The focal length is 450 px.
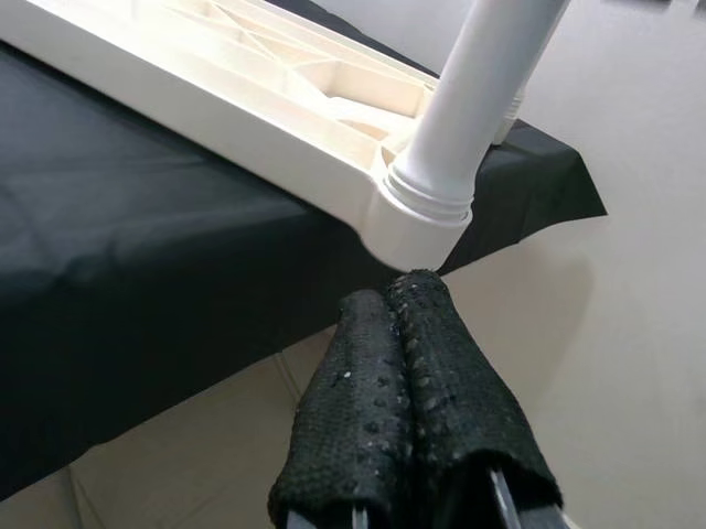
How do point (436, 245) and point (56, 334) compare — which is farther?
point (436, 245)

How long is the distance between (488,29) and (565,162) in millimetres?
427

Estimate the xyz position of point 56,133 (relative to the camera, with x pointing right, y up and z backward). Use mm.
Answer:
(-180, 79, -272)

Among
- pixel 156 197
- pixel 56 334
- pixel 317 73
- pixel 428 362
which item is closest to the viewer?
pixel 428 362

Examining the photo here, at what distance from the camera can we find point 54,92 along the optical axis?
31.1cm

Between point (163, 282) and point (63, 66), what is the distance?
0.226 metres

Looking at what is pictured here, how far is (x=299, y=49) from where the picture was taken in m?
0.501

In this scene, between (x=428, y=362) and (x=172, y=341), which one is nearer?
(x=428, y=362)

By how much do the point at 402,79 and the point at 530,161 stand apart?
17.8 cm

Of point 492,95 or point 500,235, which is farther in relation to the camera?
point 500,235

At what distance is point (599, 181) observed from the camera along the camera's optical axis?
0.664 meters

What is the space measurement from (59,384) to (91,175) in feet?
0.371

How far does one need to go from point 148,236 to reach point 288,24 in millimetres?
433

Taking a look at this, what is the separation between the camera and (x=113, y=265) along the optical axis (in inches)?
8.17

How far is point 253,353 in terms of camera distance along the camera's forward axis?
29.0cm

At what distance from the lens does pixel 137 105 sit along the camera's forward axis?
1.059 ft

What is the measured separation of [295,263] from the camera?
0.284m

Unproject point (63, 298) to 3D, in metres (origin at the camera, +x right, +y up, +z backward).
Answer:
(-0.126, -0.014, -0.194)

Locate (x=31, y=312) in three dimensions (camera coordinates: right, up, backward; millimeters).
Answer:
(-134, -20, -187)

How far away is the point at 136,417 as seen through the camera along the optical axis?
9.71 inches

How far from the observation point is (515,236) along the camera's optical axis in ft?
1.767

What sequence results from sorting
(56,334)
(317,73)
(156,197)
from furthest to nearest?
(317,73)
(156,197)
(56,334)

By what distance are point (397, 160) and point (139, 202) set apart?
0.493 ft
